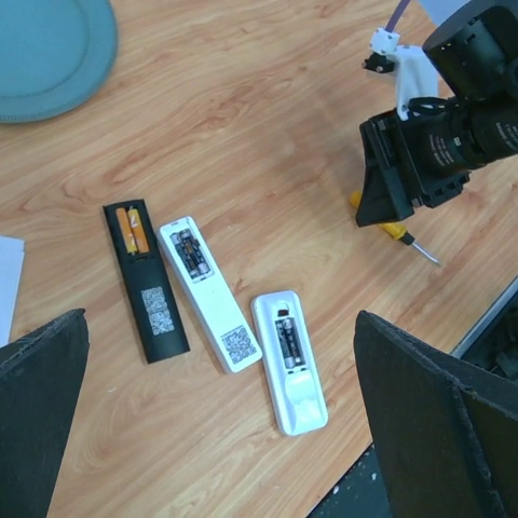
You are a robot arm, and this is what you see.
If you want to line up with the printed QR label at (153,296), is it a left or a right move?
Left
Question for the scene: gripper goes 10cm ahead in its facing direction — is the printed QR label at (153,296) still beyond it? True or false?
True
